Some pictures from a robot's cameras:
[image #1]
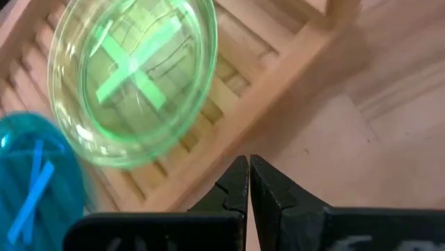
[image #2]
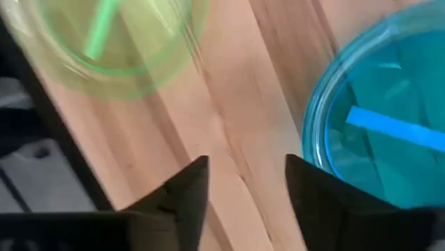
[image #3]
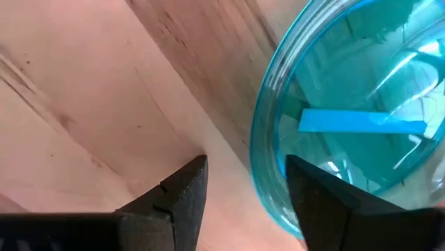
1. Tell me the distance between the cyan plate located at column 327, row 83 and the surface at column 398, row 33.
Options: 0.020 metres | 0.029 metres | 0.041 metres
0.041 metres
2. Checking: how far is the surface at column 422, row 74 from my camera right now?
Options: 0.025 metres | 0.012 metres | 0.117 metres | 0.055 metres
0.117 metres
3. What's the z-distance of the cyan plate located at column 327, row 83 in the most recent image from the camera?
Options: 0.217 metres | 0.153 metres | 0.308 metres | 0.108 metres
0.108 metres
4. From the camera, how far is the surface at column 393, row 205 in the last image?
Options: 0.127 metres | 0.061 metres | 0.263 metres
0.061 metres
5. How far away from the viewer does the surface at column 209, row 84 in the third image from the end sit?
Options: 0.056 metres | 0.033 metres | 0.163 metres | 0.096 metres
0.163 metres
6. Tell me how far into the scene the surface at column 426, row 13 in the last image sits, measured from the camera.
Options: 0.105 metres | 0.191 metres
0.105 metres
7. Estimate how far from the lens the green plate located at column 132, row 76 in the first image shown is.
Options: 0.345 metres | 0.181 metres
0.181 metres
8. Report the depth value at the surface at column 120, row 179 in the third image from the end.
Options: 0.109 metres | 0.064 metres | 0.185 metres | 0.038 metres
0.185 metres
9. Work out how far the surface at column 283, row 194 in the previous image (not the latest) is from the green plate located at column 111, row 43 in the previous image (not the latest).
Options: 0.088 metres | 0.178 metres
0.178 metres
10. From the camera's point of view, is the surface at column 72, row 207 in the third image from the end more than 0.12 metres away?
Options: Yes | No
Yes
